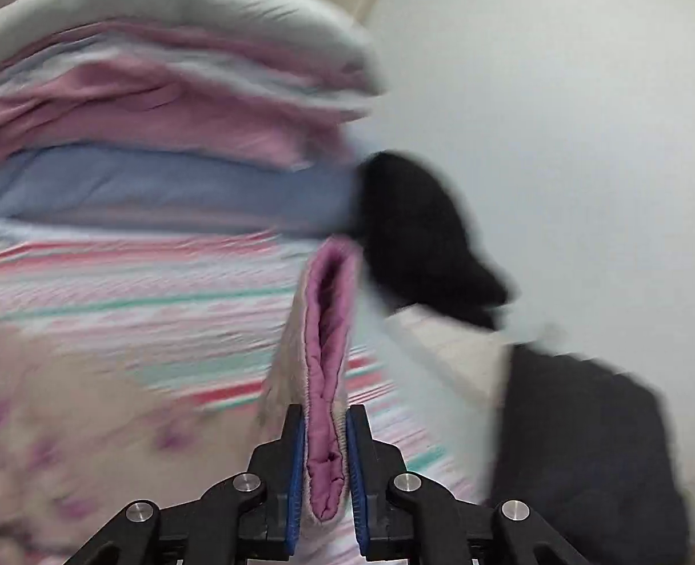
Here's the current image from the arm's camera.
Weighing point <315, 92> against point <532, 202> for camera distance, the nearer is point <315, 92>.
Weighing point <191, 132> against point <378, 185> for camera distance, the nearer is point <191, 132>.
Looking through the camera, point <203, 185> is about 0.523 metres away.
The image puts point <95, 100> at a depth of 0.375 metres.
